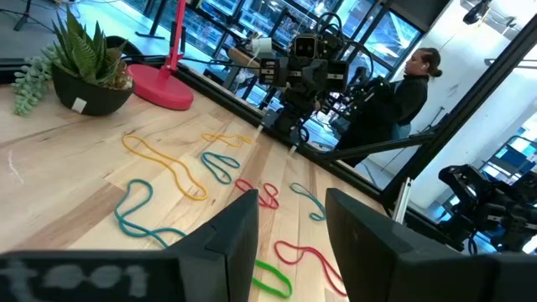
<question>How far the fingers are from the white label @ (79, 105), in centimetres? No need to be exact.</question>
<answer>39</answer>
